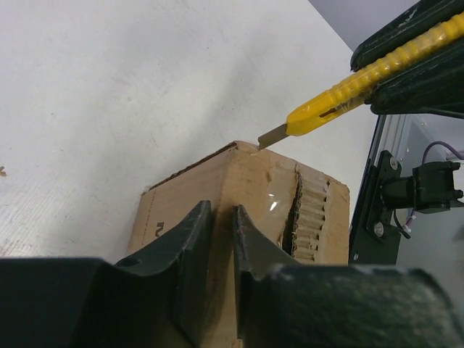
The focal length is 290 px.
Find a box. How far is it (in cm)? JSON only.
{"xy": [308, 218], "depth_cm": 17.3}
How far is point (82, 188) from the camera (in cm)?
30.8
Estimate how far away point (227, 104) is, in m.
0.426
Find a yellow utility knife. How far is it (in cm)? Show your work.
Location: (341, 95)
Opposite edges: (357, 72), (370, 94)
Span in the image = sqrt((370 - 357)**2 + (94 - 72)**2) = 26 px
Actual span ~ 1.1 cm
Distance from the camera = focal length * actual span / span in the image = 290 * 1.1 / 26 = 12.3 cm
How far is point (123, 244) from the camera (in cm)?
32.0
